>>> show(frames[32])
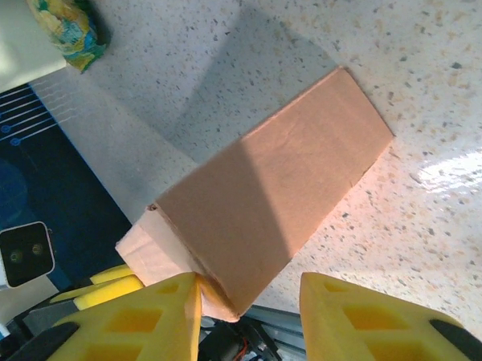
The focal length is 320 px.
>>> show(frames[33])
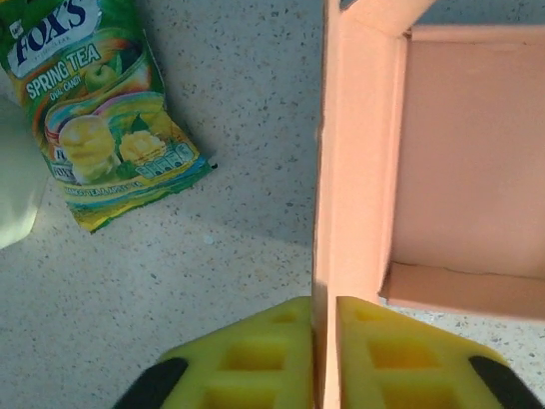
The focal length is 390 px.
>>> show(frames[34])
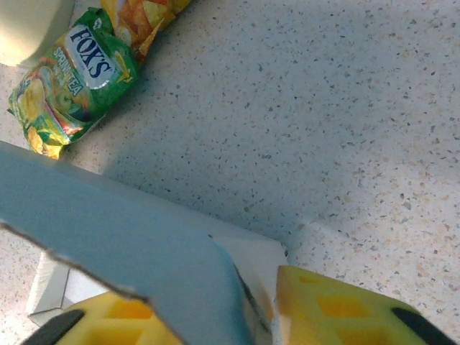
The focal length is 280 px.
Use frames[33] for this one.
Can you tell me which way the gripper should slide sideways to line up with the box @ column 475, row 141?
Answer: right
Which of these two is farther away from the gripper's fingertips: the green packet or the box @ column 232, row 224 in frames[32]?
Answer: green packet
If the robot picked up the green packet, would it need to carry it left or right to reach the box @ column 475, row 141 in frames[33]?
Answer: right
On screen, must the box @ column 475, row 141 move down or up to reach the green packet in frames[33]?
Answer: up
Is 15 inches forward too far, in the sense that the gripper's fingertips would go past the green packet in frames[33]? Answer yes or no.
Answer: yes
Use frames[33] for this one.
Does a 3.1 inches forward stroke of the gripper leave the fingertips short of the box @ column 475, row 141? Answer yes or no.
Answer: yes
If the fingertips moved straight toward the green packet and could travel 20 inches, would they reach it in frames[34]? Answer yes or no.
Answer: yes
